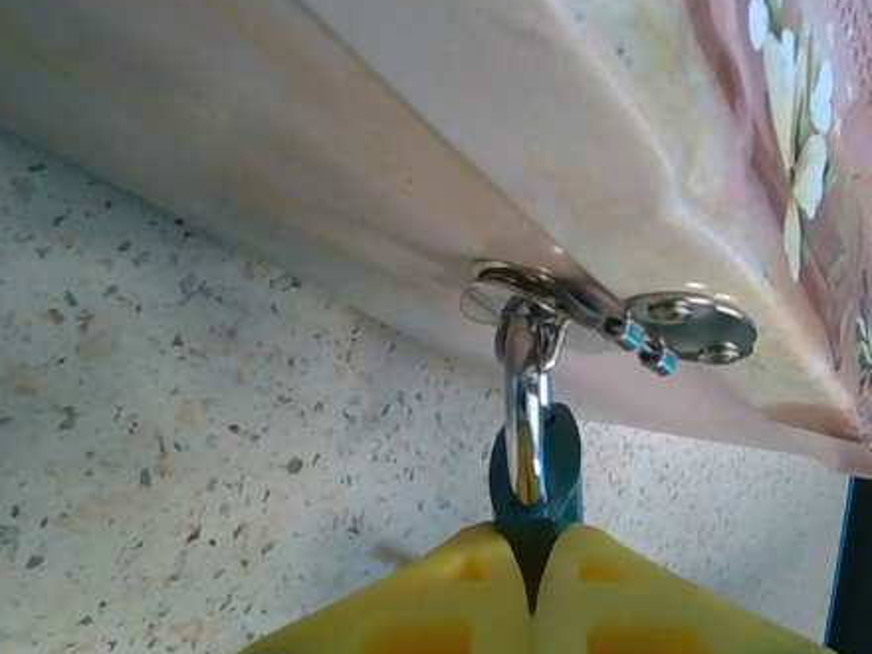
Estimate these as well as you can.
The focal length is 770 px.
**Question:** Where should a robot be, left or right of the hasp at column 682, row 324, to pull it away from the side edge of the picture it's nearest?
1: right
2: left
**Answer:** 2

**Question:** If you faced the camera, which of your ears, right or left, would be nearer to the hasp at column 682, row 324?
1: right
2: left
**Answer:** 2

